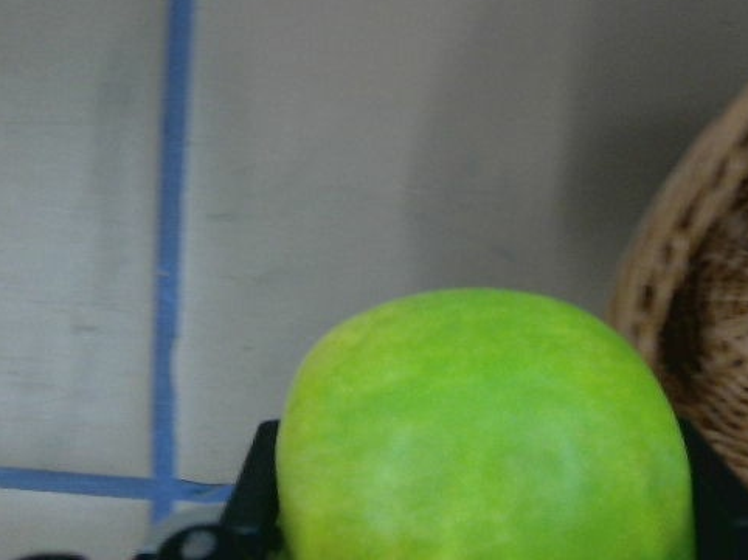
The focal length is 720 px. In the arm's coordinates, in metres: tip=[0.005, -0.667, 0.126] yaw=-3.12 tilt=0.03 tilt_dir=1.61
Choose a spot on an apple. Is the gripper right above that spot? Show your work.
Apple: pixel (464, 424)
Going straight down, the gripper lands at: (475, 452)
Gap right in the picture ≈ -0.003 m
Gap up in the picture ≈ 0.010 m
Picture right, in the arm's axes = (cos(yaw), sin(yaw)) = (cos(-3.12), sin(-3.12)) = (-1.000, -0.022)
Picture up, in the arm's axes = (-sin(yaw), cos(yaw)) = (0.022, -1.000)
Move = gap right × picture right + gap up × picture up = -0.003 × (-1.000, -0.022) + 0.010 × (0.022, -1.000) = (0.003, -0.010) m
Target = tip + move = (0.005, -0.667) + (0.003, -0.010) = (0.008, -0.677) m
Length of the move = √(0.003² + (-0.010)²) = 0.010 m
Lined up (within 0.02 m)? 0.010 < 0.02, so yes
